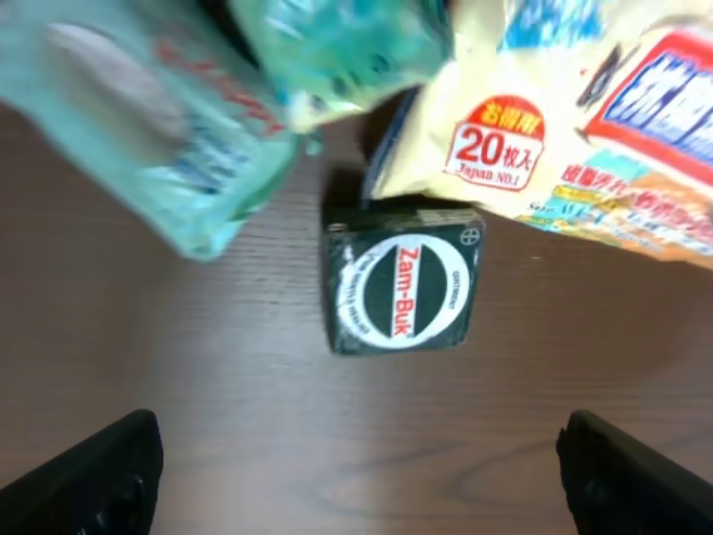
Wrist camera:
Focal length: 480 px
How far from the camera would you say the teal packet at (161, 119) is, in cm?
14.5
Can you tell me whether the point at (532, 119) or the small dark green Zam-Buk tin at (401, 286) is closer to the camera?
point at (532, 119)
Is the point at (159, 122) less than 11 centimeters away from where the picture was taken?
Nope.
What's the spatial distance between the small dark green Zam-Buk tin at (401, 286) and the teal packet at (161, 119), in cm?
10.7
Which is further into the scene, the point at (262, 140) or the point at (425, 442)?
point at (425, 442)
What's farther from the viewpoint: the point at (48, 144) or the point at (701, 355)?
point at (701, 355)
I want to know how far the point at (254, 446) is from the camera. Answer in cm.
26.6
